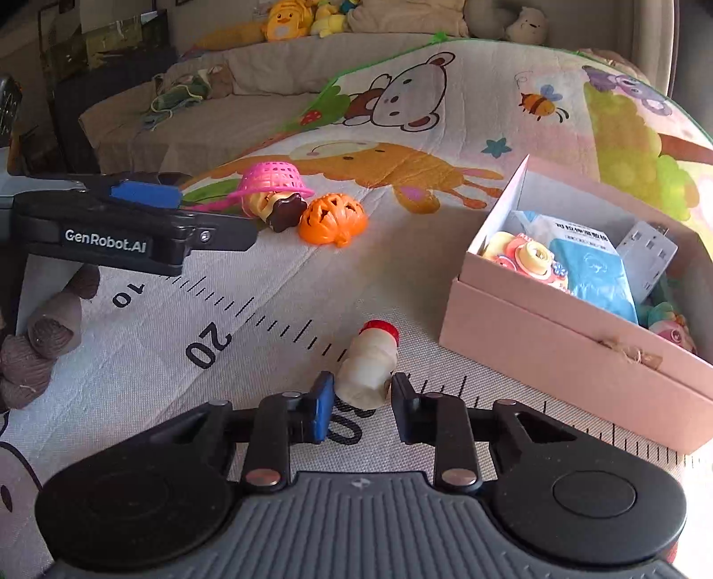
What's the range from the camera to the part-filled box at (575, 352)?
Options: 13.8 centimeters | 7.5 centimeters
13.8 centimeters
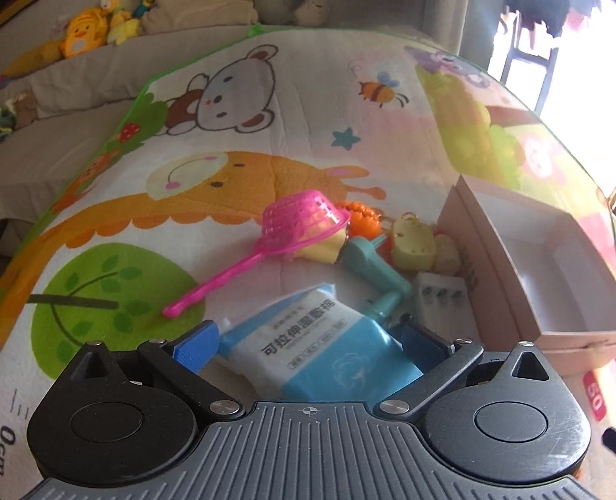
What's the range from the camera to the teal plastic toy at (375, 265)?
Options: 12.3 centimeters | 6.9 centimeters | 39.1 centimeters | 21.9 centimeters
21.9 centimeters
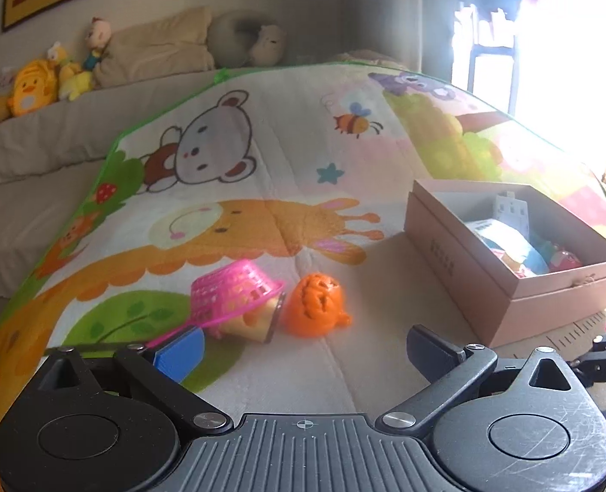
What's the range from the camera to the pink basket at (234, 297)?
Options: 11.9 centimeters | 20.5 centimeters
20.5 centimeters
